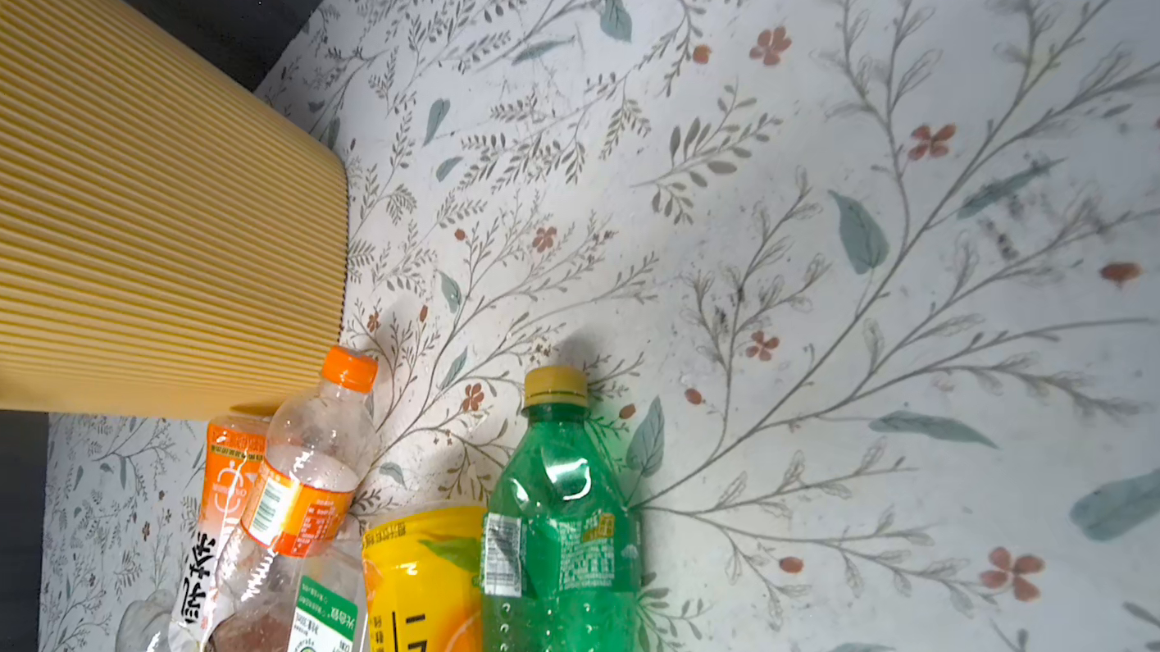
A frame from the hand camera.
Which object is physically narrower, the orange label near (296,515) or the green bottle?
orange label

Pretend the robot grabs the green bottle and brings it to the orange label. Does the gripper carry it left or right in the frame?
left

